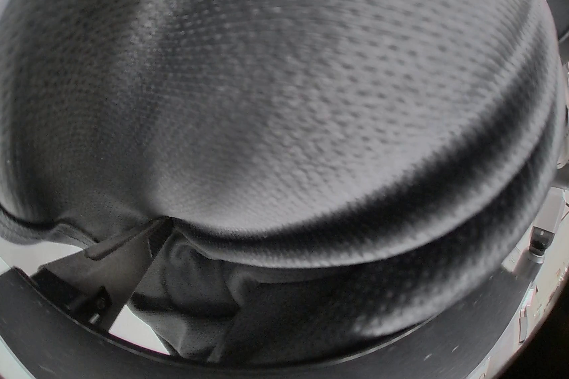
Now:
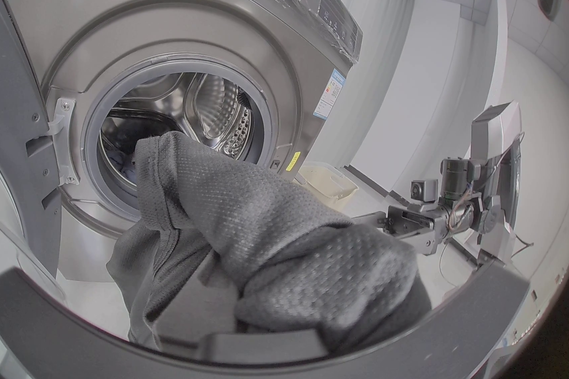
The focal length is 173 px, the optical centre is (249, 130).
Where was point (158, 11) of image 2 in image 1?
out of view
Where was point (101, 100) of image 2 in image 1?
moved
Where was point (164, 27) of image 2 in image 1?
out of view
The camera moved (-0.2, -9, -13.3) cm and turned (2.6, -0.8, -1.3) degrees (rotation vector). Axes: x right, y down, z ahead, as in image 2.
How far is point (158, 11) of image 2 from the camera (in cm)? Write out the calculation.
In image 1: out of view, so can't triangulate
Depth ≈ 15.8 cm
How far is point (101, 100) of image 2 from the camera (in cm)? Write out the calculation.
In image 1: it moved, so can't triangulate
Depth ≈ 16.5 cm
